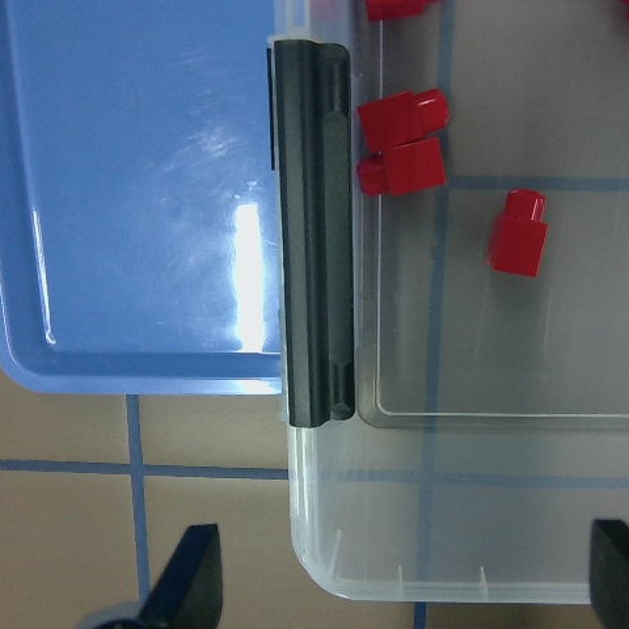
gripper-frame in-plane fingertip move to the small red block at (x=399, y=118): 1 in right, 6 in up
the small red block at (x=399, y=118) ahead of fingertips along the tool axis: 10 in
